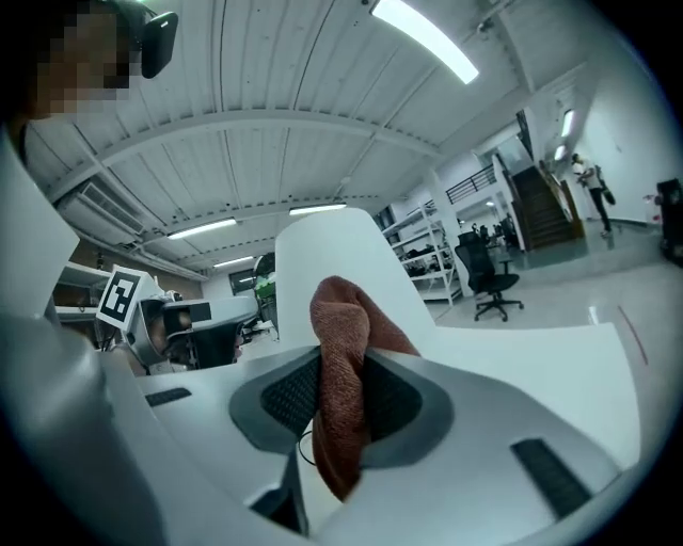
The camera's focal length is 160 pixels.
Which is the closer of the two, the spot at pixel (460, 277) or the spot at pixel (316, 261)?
spot at pixel (316, 261)

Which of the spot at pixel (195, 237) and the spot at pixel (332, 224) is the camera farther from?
spot at pixel (195, 237)

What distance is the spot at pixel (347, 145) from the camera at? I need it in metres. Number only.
2.03

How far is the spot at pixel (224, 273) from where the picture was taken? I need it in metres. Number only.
4.13

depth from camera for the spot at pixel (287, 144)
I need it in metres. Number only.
1.73

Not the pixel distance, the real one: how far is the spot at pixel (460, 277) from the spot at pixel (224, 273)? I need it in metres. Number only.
5.86

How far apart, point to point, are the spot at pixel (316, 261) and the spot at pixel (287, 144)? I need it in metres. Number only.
2.38

